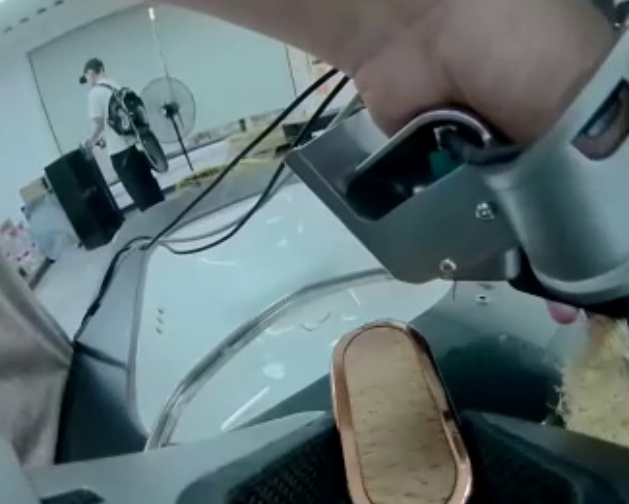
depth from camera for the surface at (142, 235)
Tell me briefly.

Looks like 54.5 centimetres.

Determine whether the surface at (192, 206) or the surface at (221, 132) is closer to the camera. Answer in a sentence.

That's the surface at (192, 206).

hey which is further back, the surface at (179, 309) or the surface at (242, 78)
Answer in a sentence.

The farther one is the surface at (242, 78).

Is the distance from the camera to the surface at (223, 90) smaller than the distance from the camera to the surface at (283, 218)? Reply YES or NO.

NO

